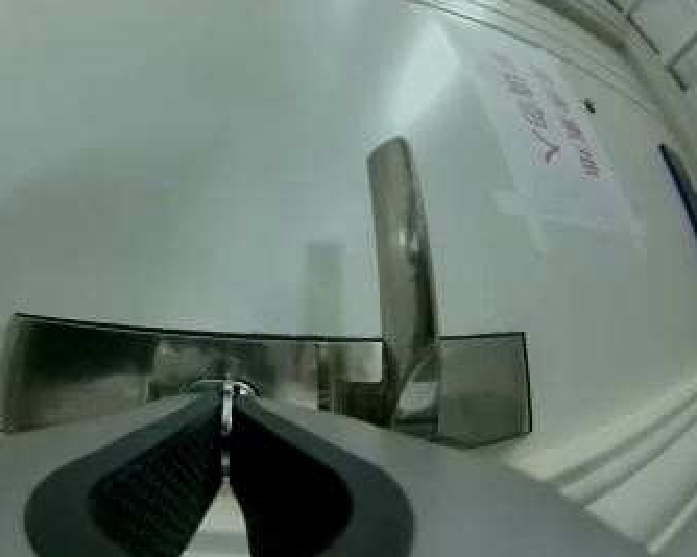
Query: distance camera point x=445, y=101
(a) 11in (b) 6in
Result: (a) 11in
Query: distance camera point x=7, y=313
(a) 9in (b) 18in (c) 4in
Result: (c) 4in
Query: distance camera point x=88, y=201
(a) 6in (b) 3in
Result: (a) 6in
